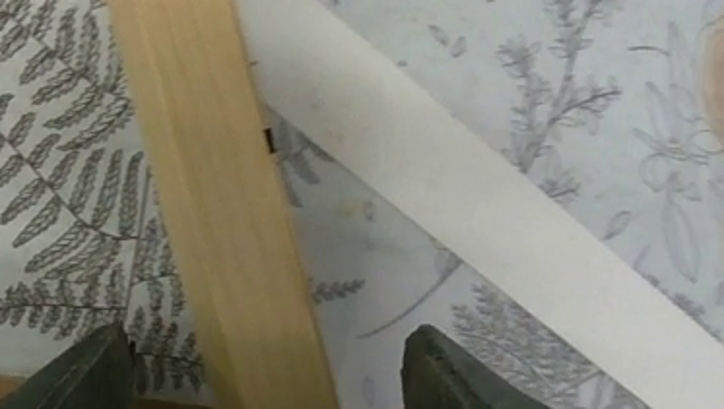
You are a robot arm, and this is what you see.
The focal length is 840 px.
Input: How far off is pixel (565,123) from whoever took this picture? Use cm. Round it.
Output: 20 cm, roughly.
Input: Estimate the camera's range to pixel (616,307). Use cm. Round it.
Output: It's about 20 cm away.
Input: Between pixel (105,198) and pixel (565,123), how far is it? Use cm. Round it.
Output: Around 11 cm.
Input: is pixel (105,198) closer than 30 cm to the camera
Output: yes
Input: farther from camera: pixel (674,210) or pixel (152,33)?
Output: Pixel (674,210) sits farther back.
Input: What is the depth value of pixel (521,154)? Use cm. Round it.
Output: Roughly 19 cm from the viewpoint.
